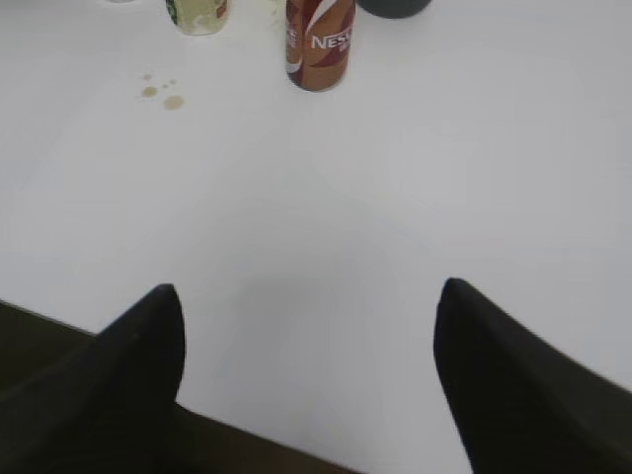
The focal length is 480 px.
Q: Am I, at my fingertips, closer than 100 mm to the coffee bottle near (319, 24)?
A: No.
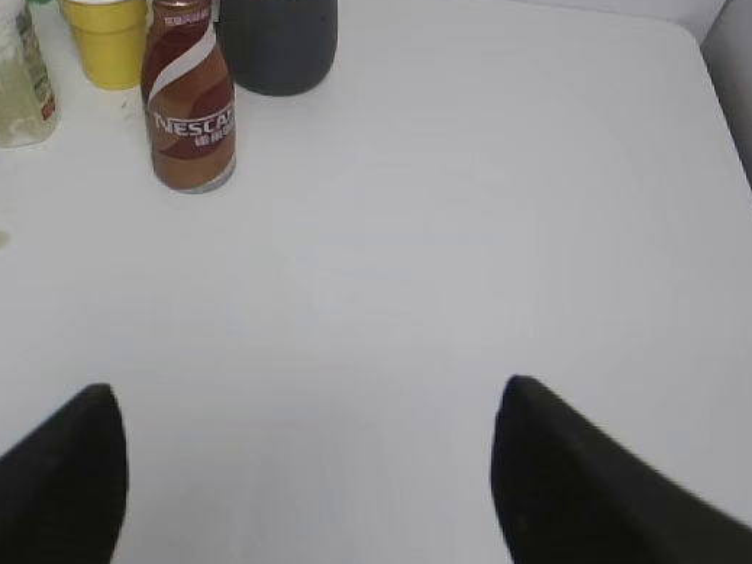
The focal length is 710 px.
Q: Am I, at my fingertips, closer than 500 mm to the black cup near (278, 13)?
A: Yes.
